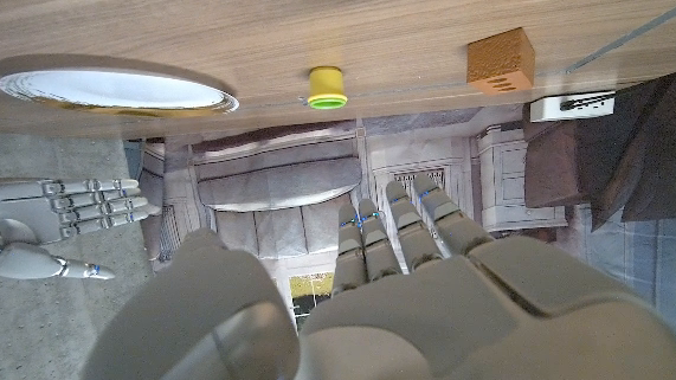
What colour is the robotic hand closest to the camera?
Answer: Grey
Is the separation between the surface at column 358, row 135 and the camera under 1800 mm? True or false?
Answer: True.
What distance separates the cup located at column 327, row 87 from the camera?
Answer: Approximately 359 mm.
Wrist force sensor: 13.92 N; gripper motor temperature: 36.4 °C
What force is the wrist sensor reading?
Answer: The wrist force sensor reads 13.92 N.
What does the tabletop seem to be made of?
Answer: Wood, or a wood-look laminate
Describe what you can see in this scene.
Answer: The view looks past a large robotic hand, with another robotic hand off to the left. Along the top is a table that appears upside down, holding a shiny round dish, a small cup-like object, a brick-like block with holes and a small white item. Behind the hands is a printed fabric or sheet showing furniture and walls, with a grey floor to the left.
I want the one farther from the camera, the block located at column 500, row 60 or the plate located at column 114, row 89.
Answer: The plate.
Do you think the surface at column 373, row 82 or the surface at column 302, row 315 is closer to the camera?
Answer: The surface at column 373, row 82.
